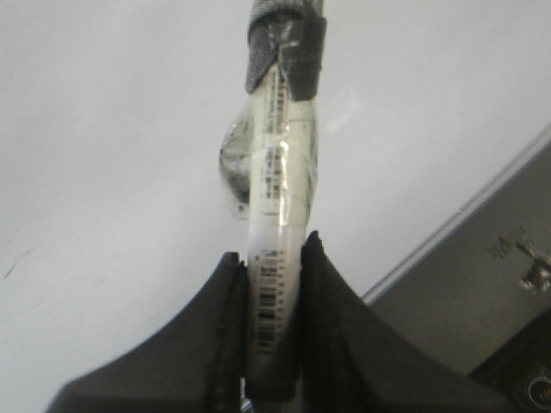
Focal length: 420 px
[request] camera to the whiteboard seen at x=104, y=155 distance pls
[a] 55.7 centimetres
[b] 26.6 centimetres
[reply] [b] 26.6 centimetres
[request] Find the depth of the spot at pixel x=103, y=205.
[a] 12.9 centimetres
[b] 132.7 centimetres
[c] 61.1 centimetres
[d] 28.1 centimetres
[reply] [d] 28.1 centimetres
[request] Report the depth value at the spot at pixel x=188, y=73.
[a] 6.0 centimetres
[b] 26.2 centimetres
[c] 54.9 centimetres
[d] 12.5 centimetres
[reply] [b] 26.2 centimetres
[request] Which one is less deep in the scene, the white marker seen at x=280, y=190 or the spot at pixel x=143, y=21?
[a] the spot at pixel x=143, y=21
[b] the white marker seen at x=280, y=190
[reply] [b] the white marker seen at x=280, y=190
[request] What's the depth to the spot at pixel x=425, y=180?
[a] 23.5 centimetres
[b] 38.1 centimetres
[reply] [b] 38.1 centimetres
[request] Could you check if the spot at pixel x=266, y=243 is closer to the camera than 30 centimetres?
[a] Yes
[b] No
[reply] [a] Yes
